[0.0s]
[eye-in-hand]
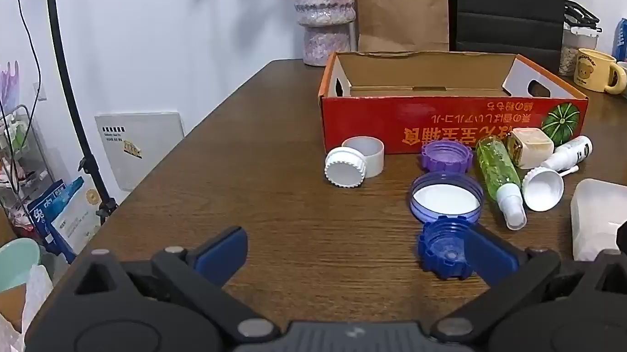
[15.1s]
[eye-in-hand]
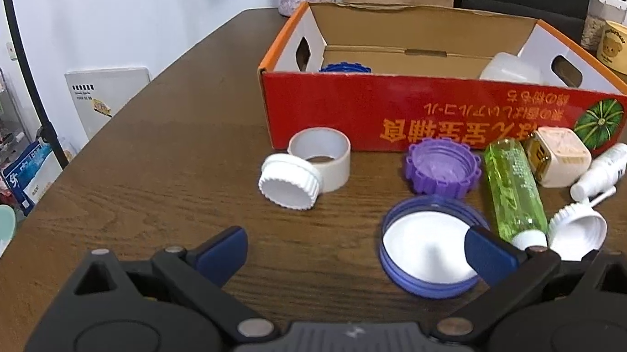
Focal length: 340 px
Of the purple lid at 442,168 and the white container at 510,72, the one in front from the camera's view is the purple lid.
